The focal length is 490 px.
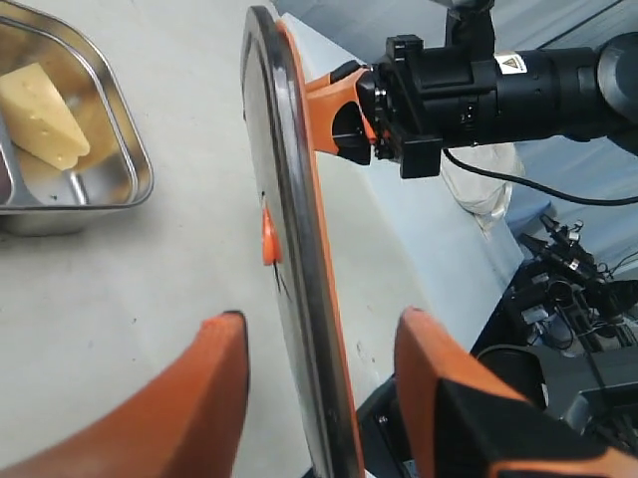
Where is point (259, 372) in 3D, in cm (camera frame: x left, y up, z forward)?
(5.1, -13.8, 43.4)

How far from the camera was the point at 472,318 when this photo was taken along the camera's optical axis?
107.5 cm

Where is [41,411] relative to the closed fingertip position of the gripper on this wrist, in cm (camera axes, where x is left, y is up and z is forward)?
(15.6, -7.7, 15.7)

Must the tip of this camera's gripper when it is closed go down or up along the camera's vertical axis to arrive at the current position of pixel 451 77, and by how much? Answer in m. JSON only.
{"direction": "up", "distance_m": 0.114}

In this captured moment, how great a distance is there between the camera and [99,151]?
369mm

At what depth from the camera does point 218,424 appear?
0.09 meters

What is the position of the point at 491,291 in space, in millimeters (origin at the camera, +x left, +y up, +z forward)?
(-473, -202, 1339)

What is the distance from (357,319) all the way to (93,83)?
417 mm

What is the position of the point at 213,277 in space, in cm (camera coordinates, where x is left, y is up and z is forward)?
(9.5, -5.5, 44.7)

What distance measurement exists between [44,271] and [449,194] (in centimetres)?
129.1

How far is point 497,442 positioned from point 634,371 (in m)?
0.45

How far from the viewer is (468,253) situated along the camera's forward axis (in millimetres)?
1317

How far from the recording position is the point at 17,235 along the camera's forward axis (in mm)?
314

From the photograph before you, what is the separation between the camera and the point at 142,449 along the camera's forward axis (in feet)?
0.21

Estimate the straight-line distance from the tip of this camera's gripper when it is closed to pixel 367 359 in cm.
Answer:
51.6

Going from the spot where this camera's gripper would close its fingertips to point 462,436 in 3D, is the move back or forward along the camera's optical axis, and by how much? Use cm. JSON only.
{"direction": "back", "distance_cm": 4.5}

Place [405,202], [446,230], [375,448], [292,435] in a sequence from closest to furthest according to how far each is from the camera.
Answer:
[292,435] < [375,448] < [405,202] < [446,230]

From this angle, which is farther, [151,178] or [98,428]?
[151,178]

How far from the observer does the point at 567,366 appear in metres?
0.46

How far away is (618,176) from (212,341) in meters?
3.86

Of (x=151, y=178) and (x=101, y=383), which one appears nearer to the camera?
(x=101, y=383)

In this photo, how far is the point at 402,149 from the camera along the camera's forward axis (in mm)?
264

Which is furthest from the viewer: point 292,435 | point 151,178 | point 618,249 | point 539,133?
point 618,249

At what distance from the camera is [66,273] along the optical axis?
1.082ft

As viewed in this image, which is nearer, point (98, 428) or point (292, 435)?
point (98, 428)

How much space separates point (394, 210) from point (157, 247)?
0.64 metres

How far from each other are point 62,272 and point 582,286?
1441mm
